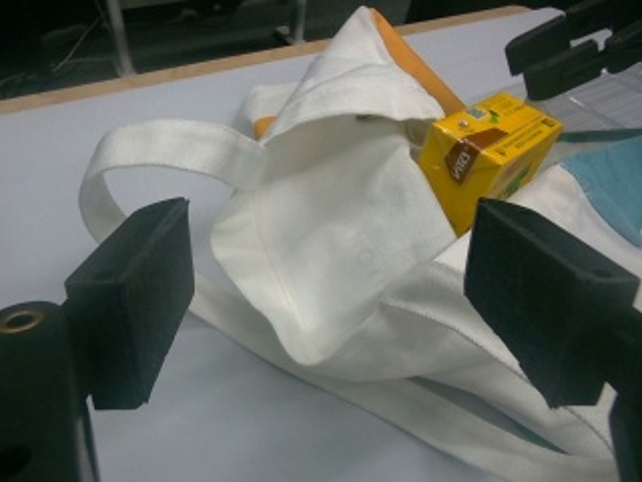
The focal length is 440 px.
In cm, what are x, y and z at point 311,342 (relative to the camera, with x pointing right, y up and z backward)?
(-0.4, -4.6, -20.0)

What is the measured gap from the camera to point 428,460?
213mm

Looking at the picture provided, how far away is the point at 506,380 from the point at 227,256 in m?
0.144

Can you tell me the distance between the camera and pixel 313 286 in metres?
0.225

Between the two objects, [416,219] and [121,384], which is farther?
[416,219]

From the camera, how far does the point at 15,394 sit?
0.054 m

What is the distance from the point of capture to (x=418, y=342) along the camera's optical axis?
185 millimetres

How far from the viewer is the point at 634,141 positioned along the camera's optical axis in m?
0.294

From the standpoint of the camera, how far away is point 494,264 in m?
0.096

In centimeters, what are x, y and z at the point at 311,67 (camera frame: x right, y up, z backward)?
(-0.6, 10.7, -26.7)

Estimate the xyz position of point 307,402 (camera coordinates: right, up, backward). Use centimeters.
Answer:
(-0.7, -8.3, -22.4)

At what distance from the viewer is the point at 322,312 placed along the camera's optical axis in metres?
0.217

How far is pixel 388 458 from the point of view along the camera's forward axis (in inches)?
8.30

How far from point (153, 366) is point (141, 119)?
0.346 metres

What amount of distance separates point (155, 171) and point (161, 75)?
17.3 centimetres

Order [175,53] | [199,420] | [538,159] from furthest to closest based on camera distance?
[175,53] > [538,159] > [199,420]

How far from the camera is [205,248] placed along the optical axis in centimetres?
28.4

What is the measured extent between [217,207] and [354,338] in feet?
0.560

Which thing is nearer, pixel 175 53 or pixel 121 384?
pixel 121 384

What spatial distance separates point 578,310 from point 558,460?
0.150m

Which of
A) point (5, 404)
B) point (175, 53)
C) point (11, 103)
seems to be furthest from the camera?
point (175, 53)

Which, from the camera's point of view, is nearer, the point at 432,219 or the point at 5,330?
the point at 5,330

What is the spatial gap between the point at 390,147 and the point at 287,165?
0.058 meters
